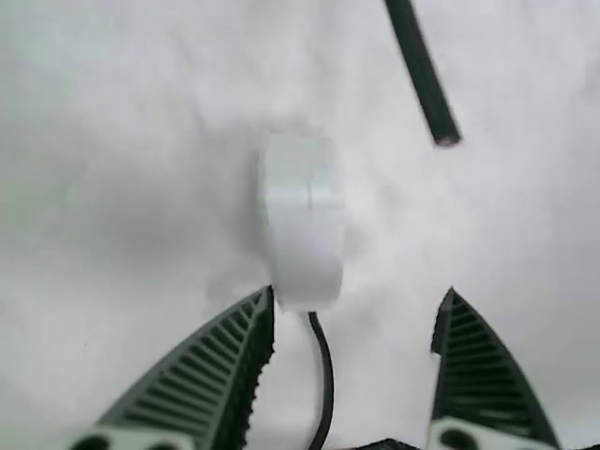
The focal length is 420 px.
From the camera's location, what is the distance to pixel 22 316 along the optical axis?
0.534ft

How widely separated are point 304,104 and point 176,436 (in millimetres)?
88

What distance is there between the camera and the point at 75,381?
181mm

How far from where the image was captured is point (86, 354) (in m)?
0.173

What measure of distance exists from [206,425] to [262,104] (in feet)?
0.272

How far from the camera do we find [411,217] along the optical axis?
140mm

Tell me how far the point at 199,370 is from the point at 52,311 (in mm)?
101

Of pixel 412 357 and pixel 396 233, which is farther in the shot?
pixel 412 357

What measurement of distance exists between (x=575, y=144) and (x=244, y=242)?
0.350 ft

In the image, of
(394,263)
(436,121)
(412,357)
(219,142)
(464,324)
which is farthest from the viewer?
(412,357)

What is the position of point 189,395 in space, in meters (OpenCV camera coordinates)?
(-0.022, 0.034, 0.085)

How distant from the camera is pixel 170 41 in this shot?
0.112 metres

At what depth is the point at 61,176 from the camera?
13.3 centimetres

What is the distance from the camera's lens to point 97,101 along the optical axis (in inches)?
4.73

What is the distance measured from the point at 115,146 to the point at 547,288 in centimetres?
15.5

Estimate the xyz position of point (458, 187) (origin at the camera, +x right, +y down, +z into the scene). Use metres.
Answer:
(0.050, -0.012, 0.134)

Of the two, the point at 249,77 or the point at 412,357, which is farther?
the point at 412,357

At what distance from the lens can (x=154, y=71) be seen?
0.116 meters

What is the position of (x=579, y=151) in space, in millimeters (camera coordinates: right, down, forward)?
(84, -22, 127)

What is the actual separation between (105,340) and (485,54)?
0.166 meters

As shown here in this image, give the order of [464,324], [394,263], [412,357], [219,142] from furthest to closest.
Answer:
[412,357] → [394,263] → [219,142] → [464,324]

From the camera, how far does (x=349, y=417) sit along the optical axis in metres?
0.192

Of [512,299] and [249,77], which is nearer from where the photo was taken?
[249,77]
